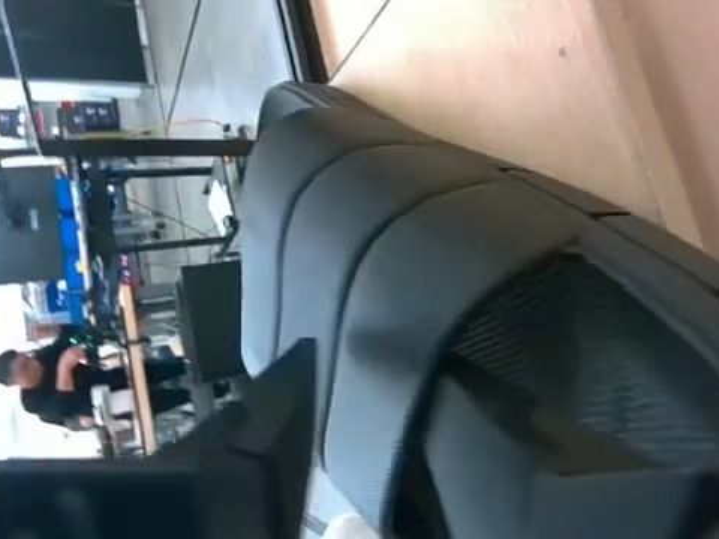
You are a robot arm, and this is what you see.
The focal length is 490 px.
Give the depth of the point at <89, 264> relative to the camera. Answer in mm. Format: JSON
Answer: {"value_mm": 2731}
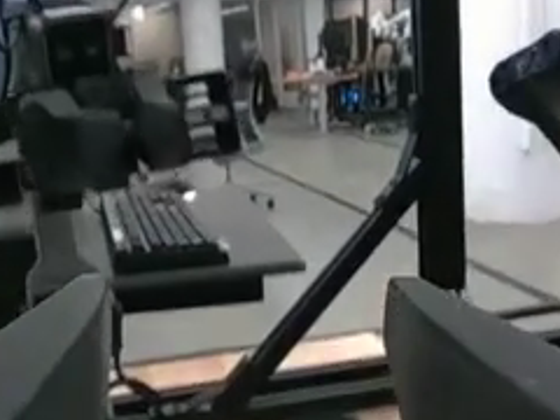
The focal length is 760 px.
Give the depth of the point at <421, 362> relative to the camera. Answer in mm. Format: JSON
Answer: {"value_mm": 96}
